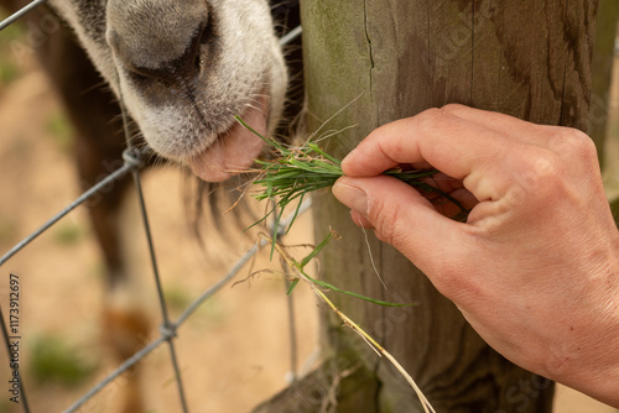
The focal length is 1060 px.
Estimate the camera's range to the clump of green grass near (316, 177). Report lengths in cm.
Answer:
42.3
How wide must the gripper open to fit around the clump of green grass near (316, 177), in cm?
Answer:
3.6
